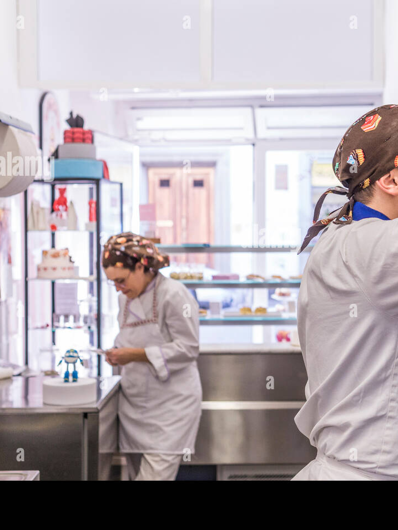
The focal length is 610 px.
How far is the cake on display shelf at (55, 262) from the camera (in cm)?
451.6
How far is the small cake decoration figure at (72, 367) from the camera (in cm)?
294.7
